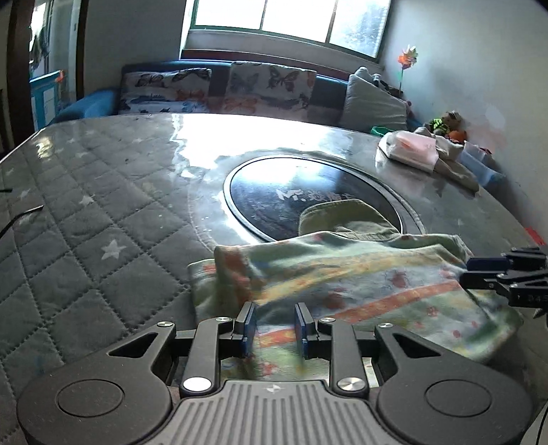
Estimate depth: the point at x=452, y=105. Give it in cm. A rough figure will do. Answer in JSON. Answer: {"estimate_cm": 167}
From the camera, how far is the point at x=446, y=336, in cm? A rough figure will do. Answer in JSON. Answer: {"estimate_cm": 16}
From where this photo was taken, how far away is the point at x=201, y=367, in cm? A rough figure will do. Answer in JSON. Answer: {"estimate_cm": 6}
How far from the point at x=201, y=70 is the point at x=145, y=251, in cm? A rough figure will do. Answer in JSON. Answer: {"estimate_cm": 173}
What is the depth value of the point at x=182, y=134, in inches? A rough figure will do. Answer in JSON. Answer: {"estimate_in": 17}
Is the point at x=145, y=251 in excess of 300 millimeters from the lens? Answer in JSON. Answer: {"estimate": false}
